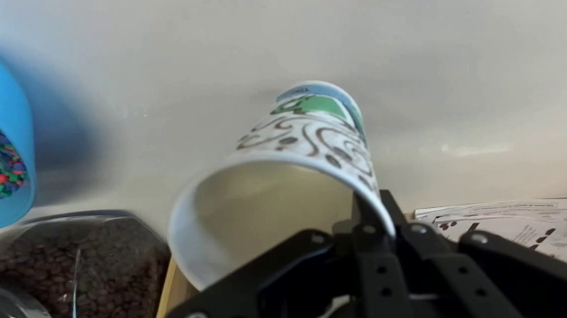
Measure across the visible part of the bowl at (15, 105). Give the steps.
Actual size ≈ 11.3 cm
Edge pixels: (9, 71), (9, 225)
Size in pixels = 225 − 71 = 154 px
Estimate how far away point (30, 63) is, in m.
0.253
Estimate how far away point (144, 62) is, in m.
0.255
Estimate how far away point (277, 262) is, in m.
0.108
